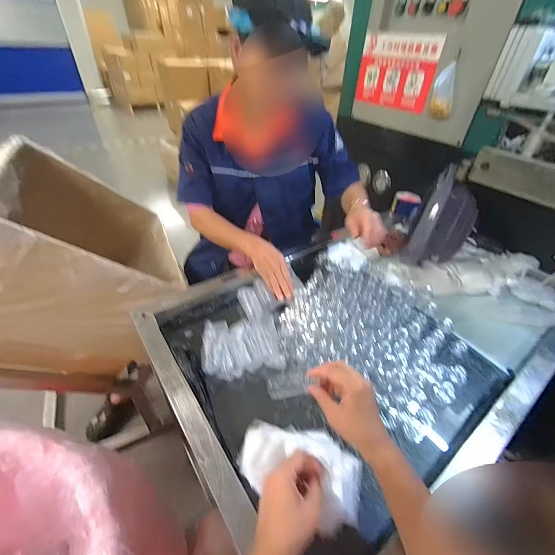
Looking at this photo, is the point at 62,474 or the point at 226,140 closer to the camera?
the point at 62,474

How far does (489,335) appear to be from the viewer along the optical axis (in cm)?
69.4

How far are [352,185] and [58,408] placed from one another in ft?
4.507

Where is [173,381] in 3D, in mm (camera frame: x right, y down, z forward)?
(-178, 180, 492)

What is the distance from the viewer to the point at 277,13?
0.554 meters

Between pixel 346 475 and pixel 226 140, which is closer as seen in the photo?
pixel 346 475

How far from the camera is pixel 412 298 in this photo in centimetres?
61.6

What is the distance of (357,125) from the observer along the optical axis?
1.167 m

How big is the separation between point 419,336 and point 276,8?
688 mm

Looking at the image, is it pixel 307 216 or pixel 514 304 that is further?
pixel 307 216

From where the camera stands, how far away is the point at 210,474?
39.3cm

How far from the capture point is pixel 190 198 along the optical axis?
0.823 metres

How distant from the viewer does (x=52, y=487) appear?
46.7cm

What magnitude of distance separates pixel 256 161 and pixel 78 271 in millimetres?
501

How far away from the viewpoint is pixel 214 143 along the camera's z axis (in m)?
0.768

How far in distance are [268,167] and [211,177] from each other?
160mm

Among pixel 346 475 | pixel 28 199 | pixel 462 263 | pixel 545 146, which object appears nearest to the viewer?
pixel 346 475

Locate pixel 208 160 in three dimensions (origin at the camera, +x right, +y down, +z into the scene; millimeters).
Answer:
(-184, -313, 765)

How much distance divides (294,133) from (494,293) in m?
0.675

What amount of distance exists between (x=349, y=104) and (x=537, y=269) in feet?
2.885

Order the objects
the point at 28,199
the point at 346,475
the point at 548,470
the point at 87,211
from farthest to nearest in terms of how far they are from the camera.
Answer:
the point at 87,211 → the point at 28,199 → the point at 548,470 → the point at 346,475

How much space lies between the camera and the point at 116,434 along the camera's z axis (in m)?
1.128

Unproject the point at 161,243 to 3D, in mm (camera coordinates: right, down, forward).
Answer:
(-418, -121, 1031)
